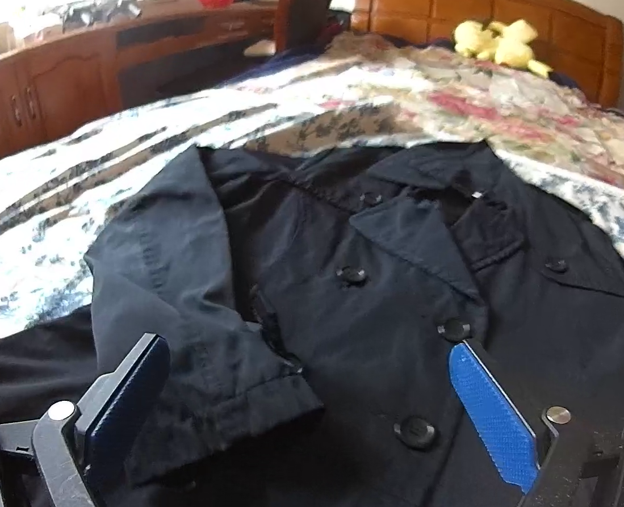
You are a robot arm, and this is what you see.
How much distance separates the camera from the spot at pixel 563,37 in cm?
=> roughly 111.8 centimetres
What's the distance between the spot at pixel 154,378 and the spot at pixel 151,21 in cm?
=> roughly 141.9 centimetres
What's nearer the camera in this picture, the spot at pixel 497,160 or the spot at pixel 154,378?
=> the spot at pixel 154,378
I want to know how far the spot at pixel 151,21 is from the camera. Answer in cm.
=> roughly 101.6 centimetres
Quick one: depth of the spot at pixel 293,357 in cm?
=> roughly 22.2 centimetres
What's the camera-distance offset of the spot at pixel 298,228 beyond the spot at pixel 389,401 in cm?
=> roughly 13.8 centimetres
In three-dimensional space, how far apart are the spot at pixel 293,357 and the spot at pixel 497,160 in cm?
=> roughly 42.4 centimetres
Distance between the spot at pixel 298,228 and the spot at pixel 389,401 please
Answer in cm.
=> roughly 18.9 centimetres
